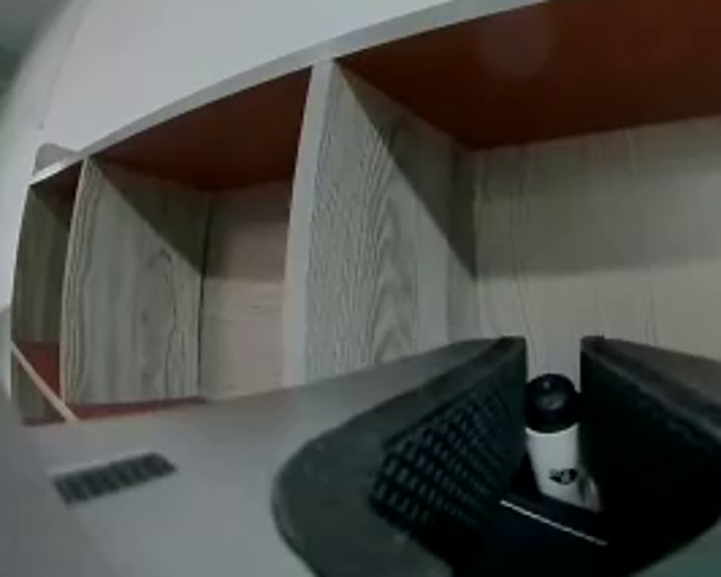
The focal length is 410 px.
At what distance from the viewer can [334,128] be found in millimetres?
166

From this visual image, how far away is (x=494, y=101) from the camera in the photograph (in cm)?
17.9

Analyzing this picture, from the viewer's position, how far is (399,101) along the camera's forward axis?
0.193 m

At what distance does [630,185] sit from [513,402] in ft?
0.516

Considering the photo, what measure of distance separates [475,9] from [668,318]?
18.3 cm

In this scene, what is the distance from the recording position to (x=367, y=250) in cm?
18.6

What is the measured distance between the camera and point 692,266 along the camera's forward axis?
170 millimetres

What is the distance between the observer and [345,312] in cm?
17.6

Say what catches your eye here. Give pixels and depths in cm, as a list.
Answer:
- marker [551, 437]: 11.1 cm

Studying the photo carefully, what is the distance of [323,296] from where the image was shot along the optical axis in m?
0.168

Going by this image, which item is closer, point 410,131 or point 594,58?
point 594,58

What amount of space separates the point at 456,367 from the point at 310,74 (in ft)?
0.464

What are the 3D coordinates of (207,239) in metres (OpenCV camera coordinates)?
(-0.159, -0.044, 0.461)

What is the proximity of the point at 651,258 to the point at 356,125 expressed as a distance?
16.8 cm

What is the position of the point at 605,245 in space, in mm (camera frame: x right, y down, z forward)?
(132, -18, 202)

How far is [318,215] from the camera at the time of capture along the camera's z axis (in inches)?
6.45

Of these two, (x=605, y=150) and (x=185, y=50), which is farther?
(x=185, y=50)

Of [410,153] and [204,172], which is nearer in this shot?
[410,153]
